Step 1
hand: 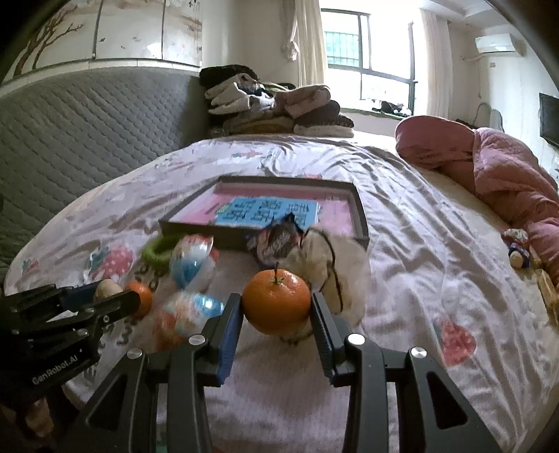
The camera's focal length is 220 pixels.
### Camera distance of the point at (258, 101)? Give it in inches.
The camera is 47.0in from the point at (258, 101).

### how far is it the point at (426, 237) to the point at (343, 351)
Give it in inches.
Close to 12.3in.

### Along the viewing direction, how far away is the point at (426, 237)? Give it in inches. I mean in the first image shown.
The depth is 11.3in.

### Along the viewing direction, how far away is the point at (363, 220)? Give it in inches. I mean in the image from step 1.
About 11.5in.

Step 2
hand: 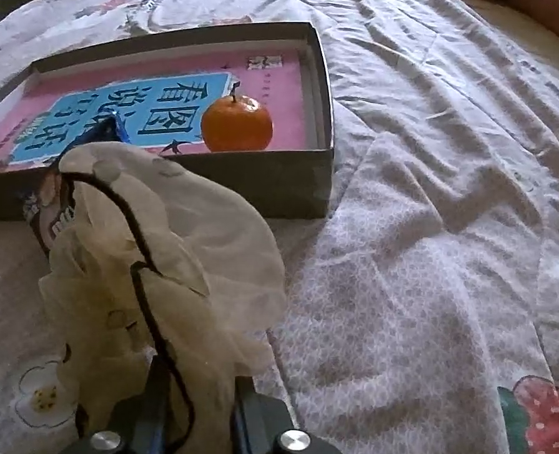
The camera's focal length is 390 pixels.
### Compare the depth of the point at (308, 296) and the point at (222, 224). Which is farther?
I'd go with the point at (308, 296).

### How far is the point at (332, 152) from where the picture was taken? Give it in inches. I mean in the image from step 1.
I'd say 27.9in.

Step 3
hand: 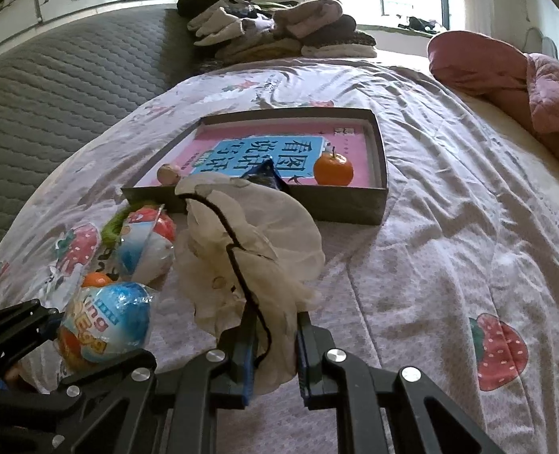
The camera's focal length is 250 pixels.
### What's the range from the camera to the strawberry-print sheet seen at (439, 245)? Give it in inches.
It's about 6.8in away.

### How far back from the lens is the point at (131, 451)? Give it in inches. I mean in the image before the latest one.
It's roughly 2.6in from the lens.

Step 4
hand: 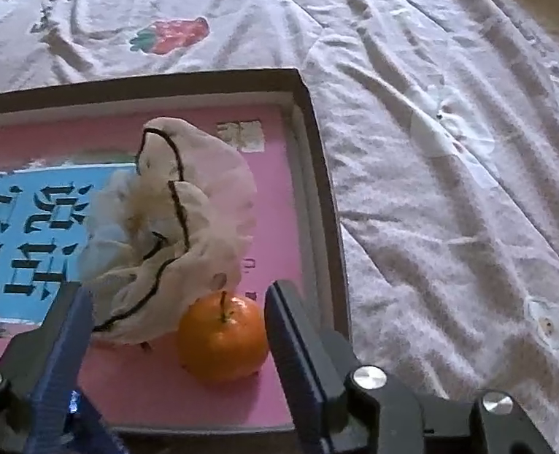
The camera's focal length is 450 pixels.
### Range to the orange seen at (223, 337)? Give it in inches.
Its depth is about 6.9in.

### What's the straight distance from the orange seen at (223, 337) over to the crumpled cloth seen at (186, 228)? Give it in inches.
Best guess: 1.9in.

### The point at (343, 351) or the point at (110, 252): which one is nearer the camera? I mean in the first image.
The point at (343, 351) is nearer.

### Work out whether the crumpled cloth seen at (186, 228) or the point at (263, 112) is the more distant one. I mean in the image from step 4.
The point at (263, 112) is further.

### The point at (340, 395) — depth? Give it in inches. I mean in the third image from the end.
Close to 4.7in.

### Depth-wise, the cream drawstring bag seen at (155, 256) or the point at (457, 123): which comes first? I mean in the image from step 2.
Should be the cream drawstring bag seen at (155, 256).

